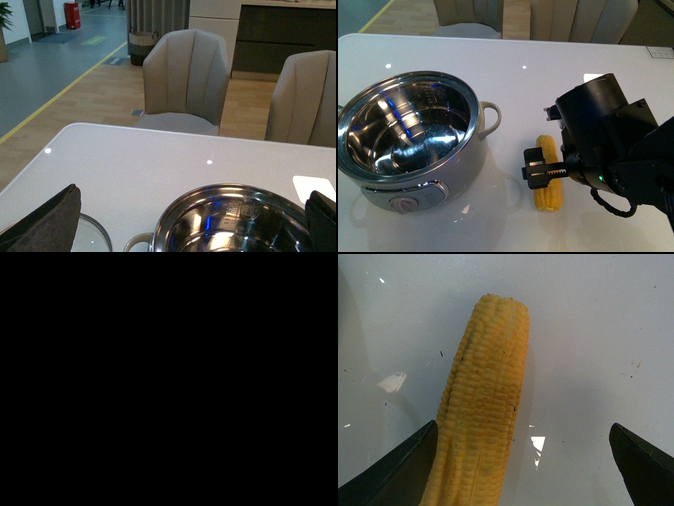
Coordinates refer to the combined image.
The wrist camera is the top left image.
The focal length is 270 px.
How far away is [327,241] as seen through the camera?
0.282 feet

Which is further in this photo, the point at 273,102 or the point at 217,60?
the point at 217,60

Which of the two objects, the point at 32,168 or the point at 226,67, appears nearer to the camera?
the point at 32,168

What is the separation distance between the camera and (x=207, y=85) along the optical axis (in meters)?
1.534

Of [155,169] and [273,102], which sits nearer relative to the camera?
[155,169]

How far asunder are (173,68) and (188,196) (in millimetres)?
1249

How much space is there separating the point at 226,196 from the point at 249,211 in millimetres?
42

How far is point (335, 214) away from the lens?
0.084 metres

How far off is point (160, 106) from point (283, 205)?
50.87 inches

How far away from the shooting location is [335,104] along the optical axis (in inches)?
46.07

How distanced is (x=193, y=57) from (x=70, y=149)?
99.5 centimetres

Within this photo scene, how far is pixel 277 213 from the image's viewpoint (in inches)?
15.42

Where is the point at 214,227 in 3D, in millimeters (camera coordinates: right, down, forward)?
(72, 155, 413)

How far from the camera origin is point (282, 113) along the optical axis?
1148mm

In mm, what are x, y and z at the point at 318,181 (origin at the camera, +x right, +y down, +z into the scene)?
(373, 139, 671)

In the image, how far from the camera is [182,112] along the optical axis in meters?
1.678

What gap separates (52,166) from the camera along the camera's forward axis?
2.277 ft
